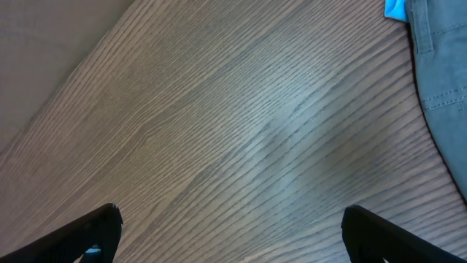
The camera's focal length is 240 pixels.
(1) Check: the cloth at (398, 10) lies to the left of the end effector?
Solution: No
(2) How far does the hand need to go straight ahead to be even with the cloth at (398, 10)? Round it. Write numbers in words.
Solution: Eighteen centimetres
